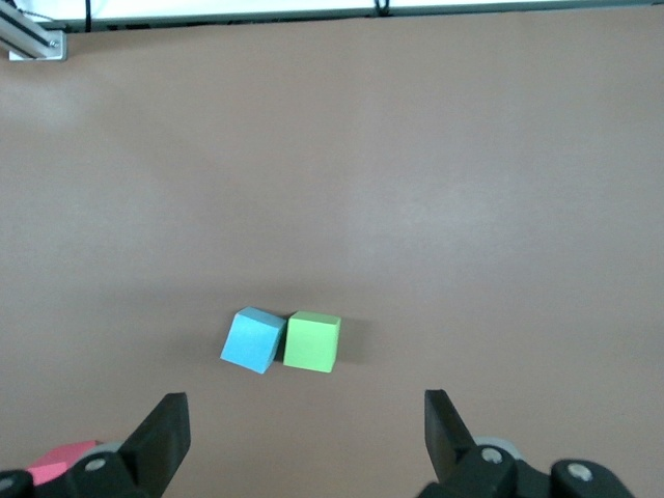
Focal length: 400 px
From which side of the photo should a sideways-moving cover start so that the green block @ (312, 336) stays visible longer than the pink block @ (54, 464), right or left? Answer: Left.
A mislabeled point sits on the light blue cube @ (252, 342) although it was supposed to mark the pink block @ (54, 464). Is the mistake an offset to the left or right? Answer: Right.
